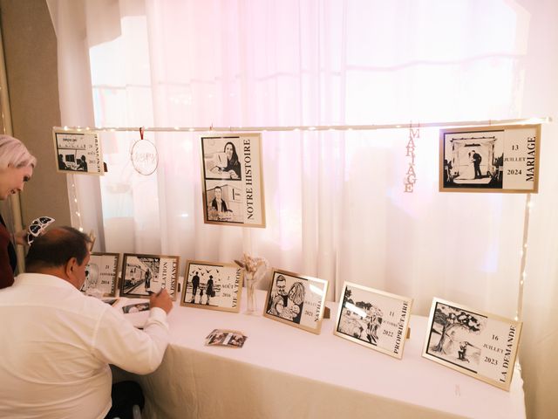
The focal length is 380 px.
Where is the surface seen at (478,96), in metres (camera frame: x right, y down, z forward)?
(0.76, -0.43, 1.45)

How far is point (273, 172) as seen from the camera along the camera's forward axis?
6.00ft

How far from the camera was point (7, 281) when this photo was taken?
1.45m

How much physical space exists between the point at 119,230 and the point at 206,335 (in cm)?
106

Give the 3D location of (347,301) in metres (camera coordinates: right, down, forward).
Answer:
(0.26, 0.35, 1.47)

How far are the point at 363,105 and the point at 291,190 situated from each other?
50 cm

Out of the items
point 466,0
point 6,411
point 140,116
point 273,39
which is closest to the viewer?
point 6,411

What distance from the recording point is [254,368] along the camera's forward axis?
4.29ft

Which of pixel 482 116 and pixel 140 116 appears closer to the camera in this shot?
pixel 482 116

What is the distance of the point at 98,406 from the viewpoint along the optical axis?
50.8 inches

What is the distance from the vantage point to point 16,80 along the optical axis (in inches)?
96.7

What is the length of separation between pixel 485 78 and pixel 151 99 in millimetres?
1584

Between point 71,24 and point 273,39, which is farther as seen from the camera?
point 71,24

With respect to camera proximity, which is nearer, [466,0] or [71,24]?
[466,0]

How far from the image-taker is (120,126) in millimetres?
2129

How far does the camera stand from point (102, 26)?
6.84ft

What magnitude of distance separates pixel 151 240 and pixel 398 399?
160 centimetres

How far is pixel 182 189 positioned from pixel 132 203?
15.6 inches

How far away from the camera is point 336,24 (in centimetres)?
160

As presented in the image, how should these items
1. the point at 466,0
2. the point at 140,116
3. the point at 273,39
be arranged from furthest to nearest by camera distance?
the point at 140,116, the point at 273,39, the point at 466,0

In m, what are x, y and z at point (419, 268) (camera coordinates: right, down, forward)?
(0.60, 0.25, 1.62)

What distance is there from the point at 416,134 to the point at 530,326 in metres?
0.90

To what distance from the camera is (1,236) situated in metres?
1.47
